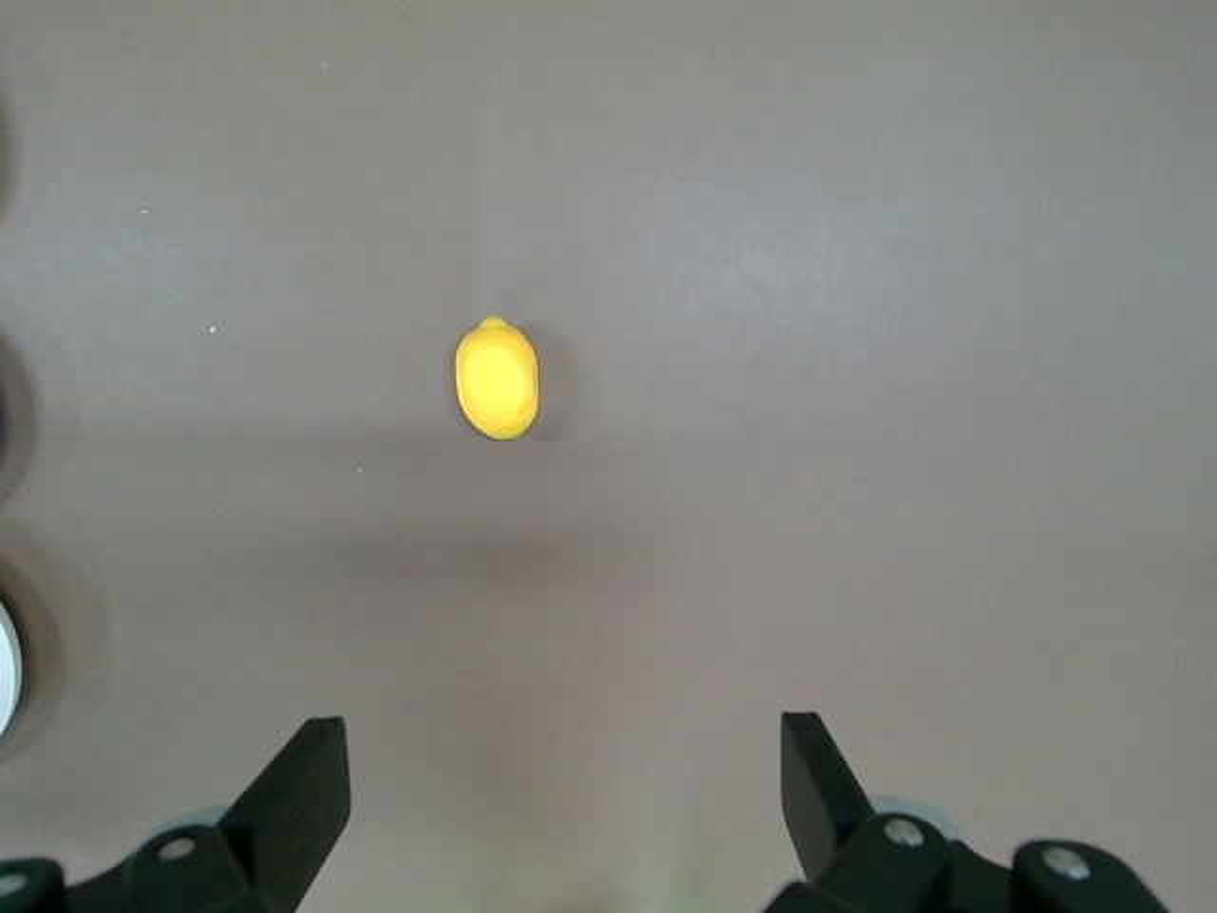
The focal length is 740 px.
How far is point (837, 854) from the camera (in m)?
0.108
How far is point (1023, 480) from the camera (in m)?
0.577
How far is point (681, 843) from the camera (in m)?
0.643
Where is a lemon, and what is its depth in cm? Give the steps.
Location: (497, 360)
Edges: (493, 316), (500, 438)
Size in pixels = √((500 - 493)² + (438 - 316)²) = 122 px
Real size ≈ 8.9 cm
Depth = focal length × real size / size in pixels = 740 × 8.9 / 122 = 54.0 cm
